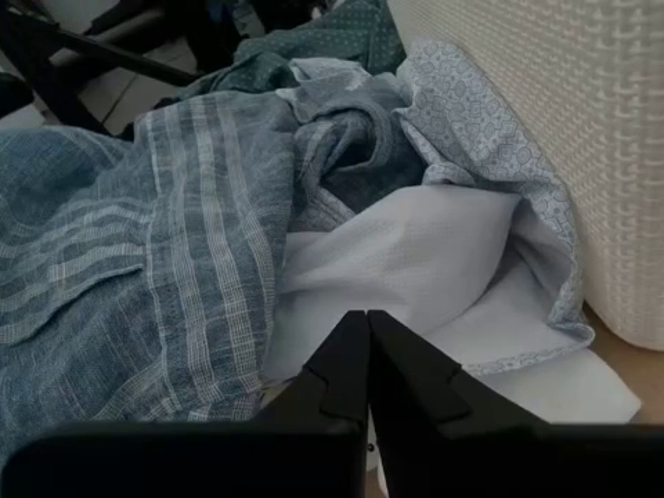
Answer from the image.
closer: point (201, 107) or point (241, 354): Point (241, 354)
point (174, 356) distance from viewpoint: 183mm
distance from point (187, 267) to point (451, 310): 128mm
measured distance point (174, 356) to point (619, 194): 177mm
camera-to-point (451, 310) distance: 225mm
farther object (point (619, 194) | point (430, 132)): Point (430, 132)
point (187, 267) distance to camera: 193mm
